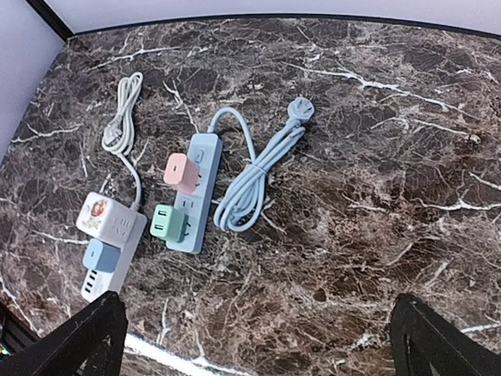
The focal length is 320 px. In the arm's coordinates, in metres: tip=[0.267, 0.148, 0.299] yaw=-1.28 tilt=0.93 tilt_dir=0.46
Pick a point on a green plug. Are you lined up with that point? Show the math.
Green plug: pixel (168, 222)
Where the gripper would land if it went straight down: (313, 303)
Offset right in the image ≈ -0.164 m
Offset up in the image ≈ 0.097 m
Image right, in the arm's axes = (cos(yaw), sin(yaw)) = (cos(-1.28), sin(-1.28)) = (0.287, -0.958)
Image up, in the arm's axes = (-sin(yaw), cos(yaw)) = (0.958, 0.287)
Move = offset right · image right + offset up · image up = -0.164 · (0.287, -0.958) + 0.097 · (0.958, 0.287) = (0.046, 0.185) m
Goal = tip + move = (0.267, 0.148) + (0.046, 0.185) = (0.313, 0.333) m
Length of the move = √(0.046² + 0.185²) = 0.191 m
Lined up (within 0.02 m)? 0.191 ≥ 0.02, so no
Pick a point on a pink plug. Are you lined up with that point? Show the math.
Pink plug: pixel (183, 172)
Where the gripper would land if it went straight down: (313, 303)
Offset right in the image ≈ -0.151 m
Offset up in the image ≈ 0.163 m
Image right, in the arm's axes = (cos(yaw), sin(yaw)) = (cos(-1.28), sin(-1.28)) = (0.287, -0.958)
Image up, in the arm's axes = (-sin(yaw), cos(yaw)) = (0.958, 0.287)
Move = offset right · image right + offset up · image up = -0.151 · (0.287, -0.958) + 0.163 · (0.958, 0.287) = (0.113, 0.191) m
Goal = tip + move = (0.267, 0.148) + (0.113, 0.191) = (0.380, 0.339) m
Length of the move = √(0.113² + 0.191²) = 0.222 m
Lined up (within 0.02 m)? 0.222 ≥ 0.02, so no
